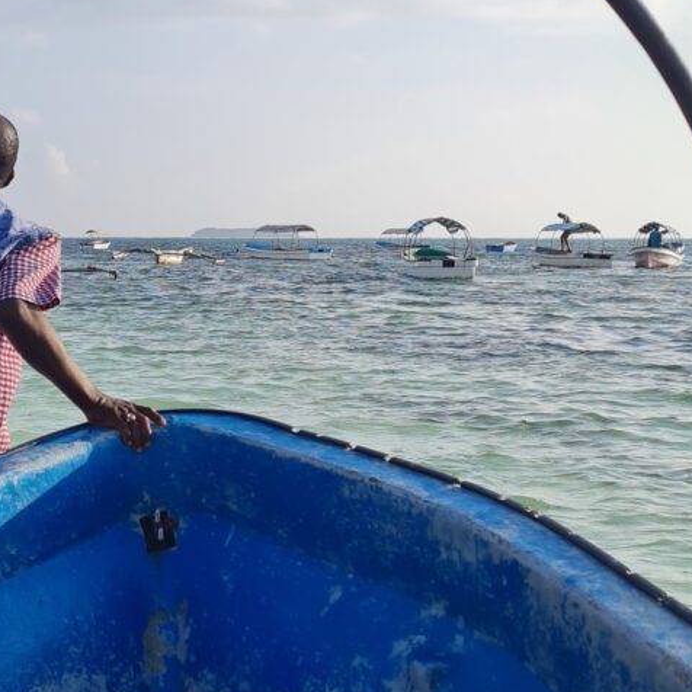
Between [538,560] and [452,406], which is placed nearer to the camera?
[538,560]

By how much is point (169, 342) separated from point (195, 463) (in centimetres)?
1709

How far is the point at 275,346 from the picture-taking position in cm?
1901

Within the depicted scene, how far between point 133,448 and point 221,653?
1.77ft

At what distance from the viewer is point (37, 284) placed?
274 cm

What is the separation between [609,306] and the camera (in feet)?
97.9

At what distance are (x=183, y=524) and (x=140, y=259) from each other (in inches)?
2338

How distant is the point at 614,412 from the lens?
1298 cm

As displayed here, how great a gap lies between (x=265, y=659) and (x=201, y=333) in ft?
61.3

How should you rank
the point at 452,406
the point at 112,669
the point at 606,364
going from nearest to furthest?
the point at 112,669 < the point at 452,406 < the point at 606,364

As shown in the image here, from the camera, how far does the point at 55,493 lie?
263cm

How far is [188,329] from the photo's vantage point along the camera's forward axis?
22003 millimetres

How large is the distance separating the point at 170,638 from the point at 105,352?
52.0 feet

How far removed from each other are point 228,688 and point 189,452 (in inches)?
22.4

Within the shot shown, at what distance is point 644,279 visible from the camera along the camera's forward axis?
44.4 meters

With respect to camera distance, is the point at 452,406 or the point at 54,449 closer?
the point at 54,449

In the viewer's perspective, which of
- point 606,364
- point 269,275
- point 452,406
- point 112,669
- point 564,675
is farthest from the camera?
point 269,275

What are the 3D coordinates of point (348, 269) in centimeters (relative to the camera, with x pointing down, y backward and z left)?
(-348, -4915, -5)

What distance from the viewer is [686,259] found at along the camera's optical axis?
7017cm

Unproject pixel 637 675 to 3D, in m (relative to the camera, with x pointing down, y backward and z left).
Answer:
(0.54, -2.00, -0.48)

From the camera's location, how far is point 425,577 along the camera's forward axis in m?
2.54

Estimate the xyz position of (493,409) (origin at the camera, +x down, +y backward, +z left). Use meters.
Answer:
(0.69, -13.05, -1.67)
